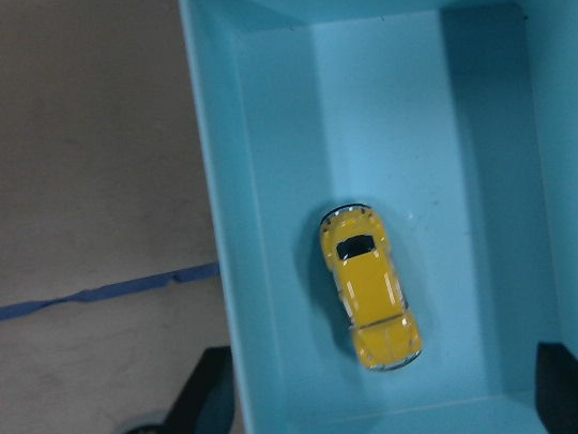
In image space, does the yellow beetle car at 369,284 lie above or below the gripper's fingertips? In the photo, the yellow beetle car at 369,284 is above the gripper's fingertips.
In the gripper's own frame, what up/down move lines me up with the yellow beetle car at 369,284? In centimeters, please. Go 3.1 cm down.
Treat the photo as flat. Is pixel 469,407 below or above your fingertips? Pixel 469,407 appears below the fingertips in the photo.
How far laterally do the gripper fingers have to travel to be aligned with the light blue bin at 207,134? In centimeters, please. About 8.7 cm left.
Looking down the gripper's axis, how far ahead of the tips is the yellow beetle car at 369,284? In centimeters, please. Estimated 17.4 cm.
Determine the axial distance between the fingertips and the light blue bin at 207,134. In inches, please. The light blue bin at 207,134: 4.6 in.
